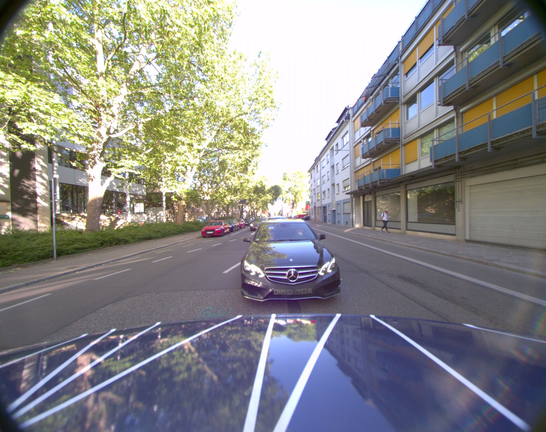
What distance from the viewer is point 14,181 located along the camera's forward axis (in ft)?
40.5

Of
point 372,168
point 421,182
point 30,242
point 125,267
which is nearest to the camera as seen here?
point 125,267

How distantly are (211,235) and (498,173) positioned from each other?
16.5m

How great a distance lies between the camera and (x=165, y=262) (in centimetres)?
784

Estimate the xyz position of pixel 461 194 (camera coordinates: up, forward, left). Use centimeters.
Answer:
(111, 895, -874)

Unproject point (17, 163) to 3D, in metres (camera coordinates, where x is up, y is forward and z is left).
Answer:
(3.57, 12.53, 16.74)

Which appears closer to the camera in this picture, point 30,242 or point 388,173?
point 30,242

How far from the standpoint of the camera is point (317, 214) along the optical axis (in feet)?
136

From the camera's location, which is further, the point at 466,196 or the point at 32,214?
the point at 32,214

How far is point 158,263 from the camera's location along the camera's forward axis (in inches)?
300

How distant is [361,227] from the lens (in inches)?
766

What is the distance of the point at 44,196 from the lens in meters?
13.9

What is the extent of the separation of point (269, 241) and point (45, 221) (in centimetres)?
1858

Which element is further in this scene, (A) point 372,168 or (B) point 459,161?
(A) point 372,168

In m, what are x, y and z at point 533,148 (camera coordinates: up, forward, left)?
(2.23, 6.16, -8.34)

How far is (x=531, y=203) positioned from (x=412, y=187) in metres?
5.82

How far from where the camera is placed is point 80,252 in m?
8.59

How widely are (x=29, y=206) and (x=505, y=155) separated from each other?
84.6 feet

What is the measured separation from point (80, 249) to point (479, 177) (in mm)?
17747

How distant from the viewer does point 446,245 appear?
8973 millimetres

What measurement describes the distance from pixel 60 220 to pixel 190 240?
34.7ft

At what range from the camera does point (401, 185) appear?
43.1 ft

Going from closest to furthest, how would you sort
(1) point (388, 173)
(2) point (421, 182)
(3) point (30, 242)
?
(3) point (30, 242)
(2) point (421, 182)
(1) point (388, 173)
